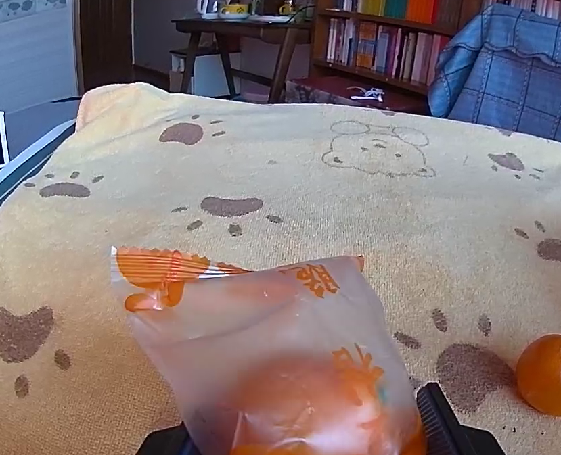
Input: Between the yellow paw-print cloth located at x=392, y=191 and the loose orange located at x=555, y=375, which is nearer the lens?
Output: That's the loose orange.
Input: What's the distance from my viewpoint to the spot at x=185, y=332? Round it.
Output: Estimated at 9 cm.
Input: Let me know the depth of the spot at x=250, y=248. Round it.
Output: It's roughly 24 cm from the lens.
Input: Is the spot at x=116, y=313 nearer the camera than the spot at x=203, y=217, or is it the reverse?
Output: The spot at x=116, y=313 sits closer.
Input: The spot at x=496, y=276 vs the spot at x=21, y=380, which is nearer the lens?
Output: the spot at x=21, y=380
Input: How far away from the viewer does the spot at x=352, y=334 sit? Round it.
Output: Around 9 cm.
